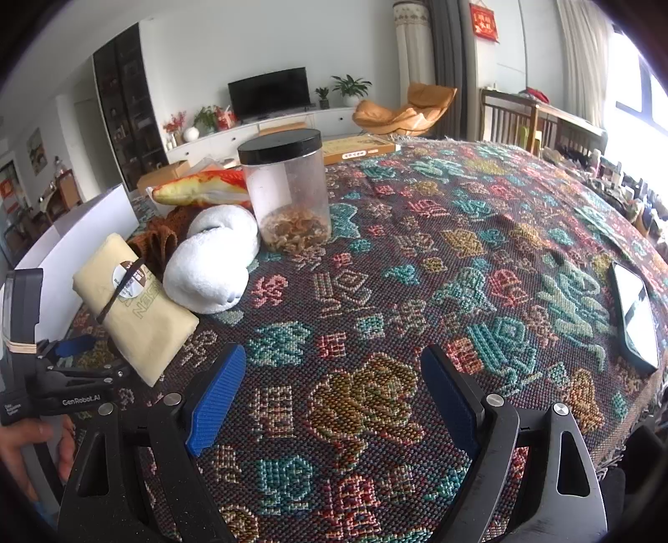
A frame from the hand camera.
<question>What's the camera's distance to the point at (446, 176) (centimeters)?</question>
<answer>Estimated at 39.4 cm.</answer>
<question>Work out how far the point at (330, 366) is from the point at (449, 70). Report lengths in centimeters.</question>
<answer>My estimate is 283.6 cm.</answer>
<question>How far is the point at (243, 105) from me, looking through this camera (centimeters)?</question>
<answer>Looks like 225.1 cm.</answer>
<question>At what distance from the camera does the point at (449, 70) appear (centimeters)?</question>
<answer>I'd say 171.7 cm.</answer>
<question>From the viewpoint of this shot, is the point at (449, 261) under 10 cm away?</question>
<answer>nope</answer>
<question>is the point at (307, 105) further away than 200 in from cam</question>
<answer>nope</answer>
